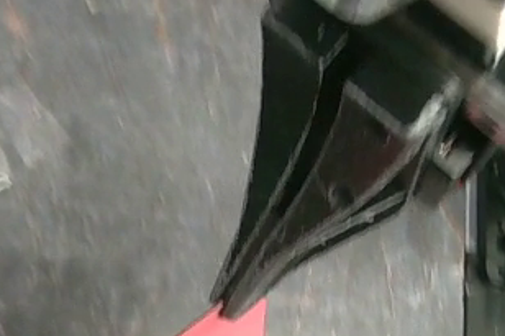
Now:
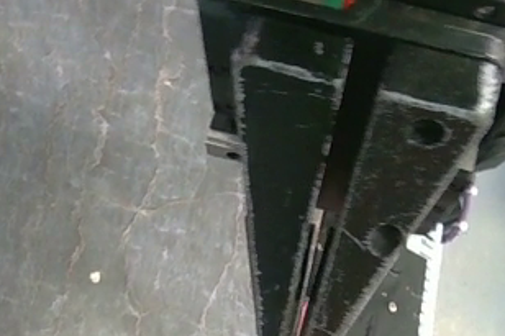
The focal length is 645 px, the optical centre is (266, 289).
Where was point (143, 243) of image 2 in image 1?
[313, 330]
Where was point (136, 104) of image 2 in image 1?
hidden
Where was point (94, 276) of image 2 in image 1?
out of view
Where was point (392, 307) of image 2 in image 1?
out of view
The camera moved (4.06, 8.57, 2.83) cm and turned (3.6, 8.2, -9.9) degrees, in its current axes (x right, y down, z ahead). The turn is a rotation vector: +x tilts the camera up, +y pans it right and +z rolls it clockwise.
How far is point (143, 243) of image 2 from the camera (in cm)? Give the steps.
In image 1: (313, 330)
Lens distortion: small
Corrected for the turn = (313, 330) rotated by (-3.6, -8.2, 9.9) degrees = (210, 370)
Shift in y = 370 − 243 = 127 px
Pixels from centre = 370 − 289 = 81 px
Depth = (focal length × move down − pixels from centre × move ahead) / shift = (645 × 8.57 − 81 × 2.83) / 127 = (5527.65 − 229.23) / 127 = 5298.42 / 127 = 41.7 cm
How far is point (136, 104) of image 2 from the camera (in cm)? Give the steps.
In image 1: hidden, so can't triangulate
Depth ≈ 43.8 cm
